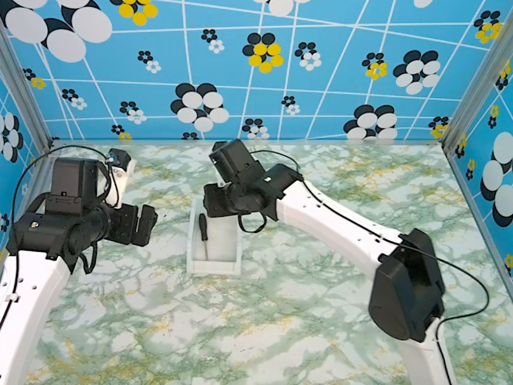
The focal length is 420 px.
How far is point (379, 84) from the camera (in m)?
1.114
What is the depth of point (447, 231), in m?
1.036
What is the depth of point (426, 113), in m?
1.187
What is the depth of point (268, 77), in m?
1.109
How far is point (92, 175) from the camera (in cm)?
59.6
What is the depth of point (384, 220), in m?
1.054
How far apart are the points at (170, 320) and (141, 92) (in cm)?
59.6
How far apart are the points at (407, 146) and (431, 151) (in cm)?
6.3
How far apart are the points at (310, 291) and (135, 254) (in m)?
0.415
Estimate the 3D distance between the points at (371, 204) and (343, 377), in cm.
44.3
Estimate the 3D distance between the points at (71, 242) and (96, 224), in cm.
10.0
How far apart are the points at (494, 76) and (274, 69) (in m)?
0.544
